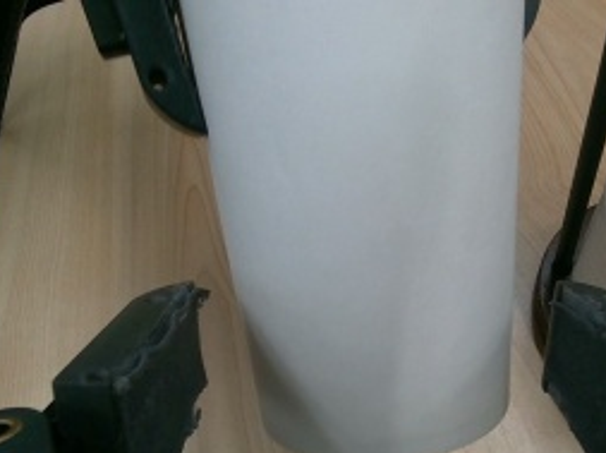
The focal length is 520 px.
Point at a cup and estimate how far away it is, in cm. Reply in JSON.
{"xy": [372, 216], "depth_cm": 9.1}
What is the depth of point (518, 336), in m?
0.21
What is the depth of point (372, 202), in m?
0.09
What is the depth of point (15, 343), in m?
0.24
